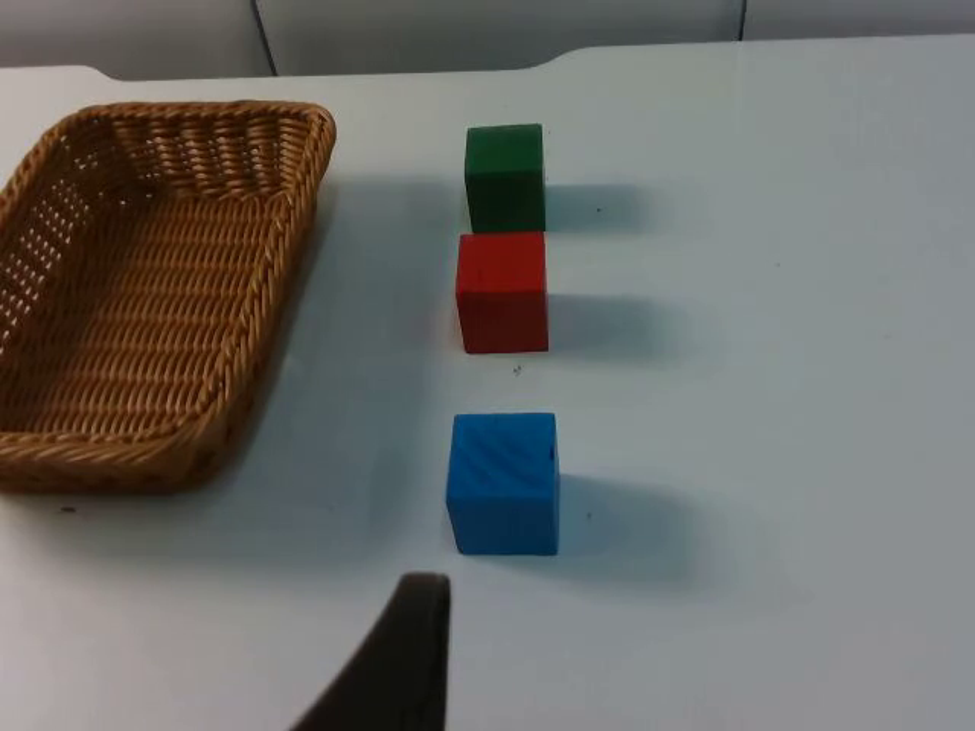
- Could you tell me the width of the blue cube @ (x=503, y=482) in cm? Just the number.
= 5.0
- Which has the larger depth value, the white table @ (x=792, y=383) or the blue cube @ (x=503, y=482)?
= white table
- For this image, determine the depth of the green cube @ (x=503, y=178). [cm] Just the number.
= 56.6
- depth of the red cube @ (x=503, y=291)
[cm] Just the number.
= 50.2
